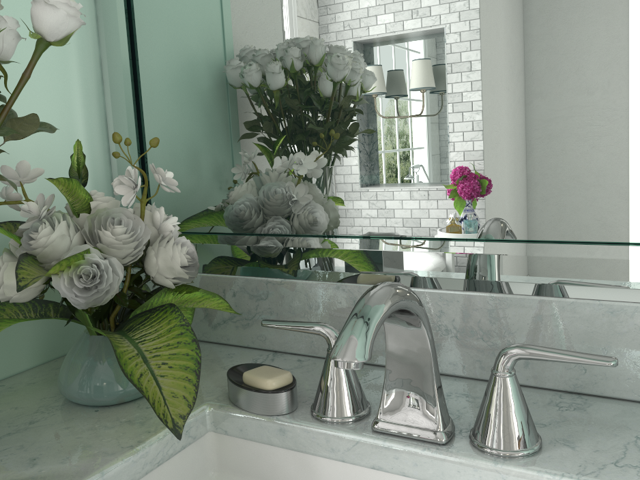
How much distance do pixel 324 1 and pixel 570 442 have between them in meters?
0.71

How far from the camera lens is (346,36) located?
0.94 m

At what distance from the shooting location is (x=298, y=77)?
99 centimetres

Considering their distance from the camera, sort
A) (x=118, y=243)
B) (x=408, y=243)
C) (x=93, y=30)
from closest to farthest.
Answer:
1. (x=118, y=243)
2. (x=408, y=243)
3. (x=93, y=30)

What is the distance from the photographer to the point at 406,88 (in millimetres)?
904

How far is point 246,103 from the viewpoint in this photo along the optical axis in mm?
1045

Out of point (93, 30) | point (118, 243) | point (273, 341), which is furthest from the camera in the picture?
point (93, 30)

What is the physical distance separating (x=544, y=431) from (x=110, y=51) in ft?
3.27

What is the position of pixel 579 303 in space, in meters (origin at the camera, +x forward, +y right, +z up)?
(0.83, 0.35, -0.09)

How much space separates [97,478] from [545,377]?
1.97ft

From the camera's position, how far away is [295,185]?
1.02m

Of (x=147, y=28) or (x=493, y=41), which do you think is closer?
(x=493, y=41)

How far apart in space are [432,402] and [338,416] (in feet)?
0.43

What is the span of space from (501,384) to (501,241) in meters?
0.24

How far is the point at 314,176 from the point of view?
101 centimetres

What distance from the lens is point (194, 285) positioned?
45.4 inches

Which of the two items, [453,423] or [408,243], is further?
[408,243]

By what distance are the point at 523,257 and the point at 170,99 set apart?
27.2 inches

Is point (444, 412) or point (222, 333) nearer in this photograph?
point (444, 412)

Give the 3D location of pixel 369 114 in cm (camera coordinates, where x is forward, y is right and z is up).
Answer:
(94, 8, 20)

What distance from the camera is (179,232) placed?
0.95 metres

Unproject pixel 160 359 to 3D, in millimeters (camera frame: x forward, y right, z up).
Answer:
(799, -210, -157)

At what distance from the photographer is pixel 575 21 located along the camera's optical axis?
0.78 meters
